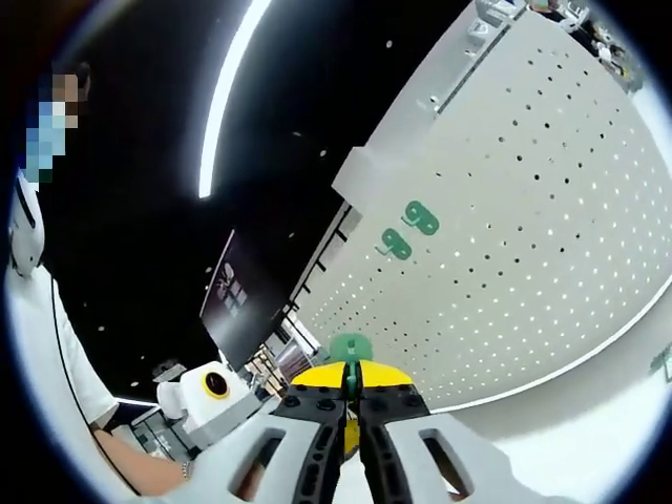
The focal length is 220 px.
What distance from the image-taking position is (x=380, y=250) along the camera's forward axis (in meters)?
0.30

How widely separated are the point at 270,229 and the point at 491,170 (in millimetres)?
3405

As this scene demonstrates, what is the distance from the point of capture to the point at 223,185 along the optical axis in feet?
7.07

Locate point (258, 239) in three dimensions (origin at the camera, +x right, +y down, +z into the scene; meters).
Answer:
(-1.414, -0.291, 3.295)

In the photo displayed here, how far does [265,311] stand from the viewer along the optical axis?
700 millimetres

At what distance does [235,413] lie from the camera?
13.9 cm

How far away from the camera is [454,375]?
0.988 ft

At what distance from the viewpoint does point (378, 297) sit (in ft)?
1.10

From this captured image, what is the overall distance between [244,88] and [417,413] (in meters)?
2.34

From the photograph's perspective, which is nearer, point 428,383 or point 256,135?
point 428,383

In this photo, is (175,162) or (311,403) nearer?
(311,403)

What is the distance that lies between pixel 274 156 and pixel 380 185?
1.39 metres

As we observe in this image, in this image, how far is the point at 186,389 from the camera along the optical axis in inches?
4.86

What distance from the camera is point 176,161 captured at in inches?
58.33

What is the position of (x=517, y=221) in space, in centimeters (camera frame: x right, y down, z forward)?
(17.5, -3.9, 18.0)

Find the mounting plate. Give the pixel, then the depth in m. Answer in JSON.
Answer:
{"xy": [524, 274], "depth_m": 0.192}

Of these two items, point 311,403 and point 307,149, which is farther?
point 307,149

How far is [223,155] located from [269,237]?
1.72 m
